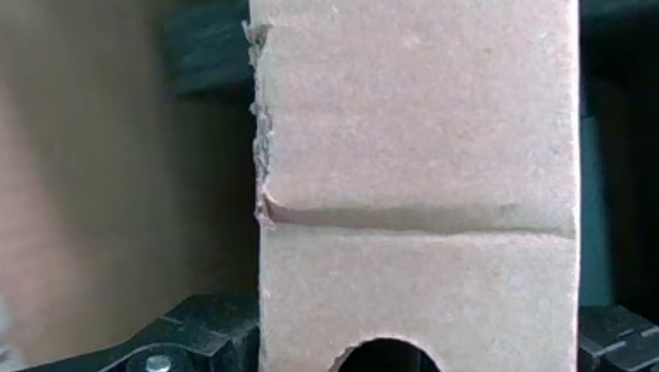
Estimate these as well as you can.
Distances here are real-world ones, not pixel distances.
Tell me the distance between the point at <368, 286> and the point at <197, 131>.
The point at <197, 131> lies at a distance from the point at <368, 286> of about 0.302 metres.
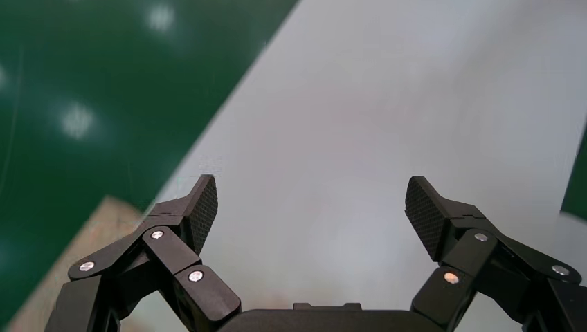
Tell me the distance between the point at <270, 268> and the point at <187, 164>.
The point at <187, 164> lies at a distance from the point at <270, 268> of about 0.207 metres.
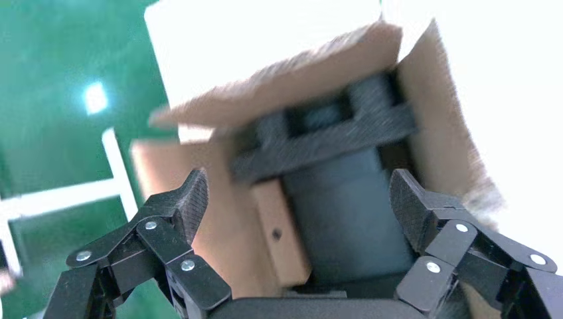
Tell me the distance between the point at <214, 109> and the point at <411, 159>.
The point at <411, 159> lies at a distance from the point at <214, 109> of about 0.296 metres.
